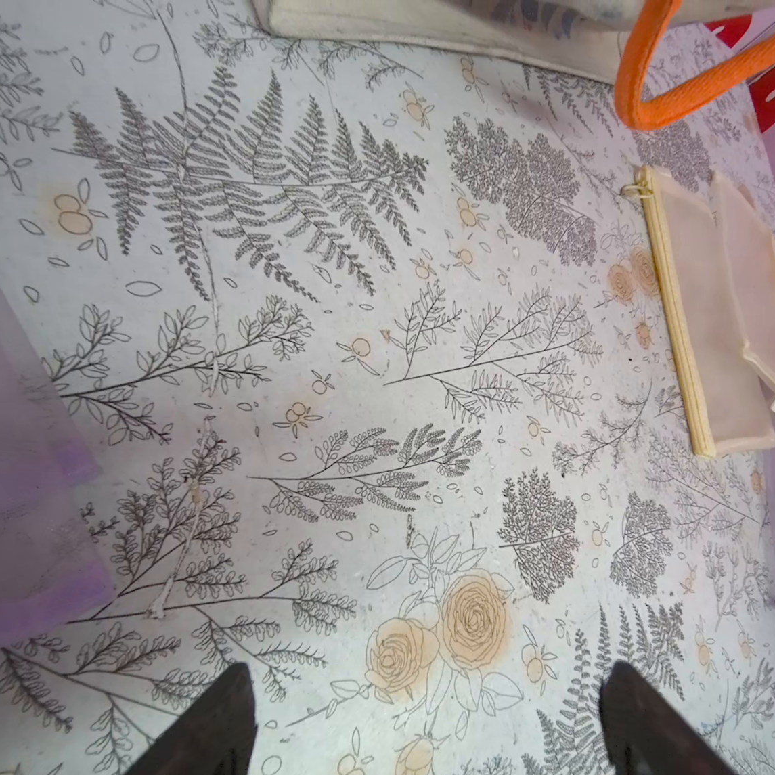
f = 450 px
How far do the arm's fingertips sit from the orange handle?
28.2 centimeters
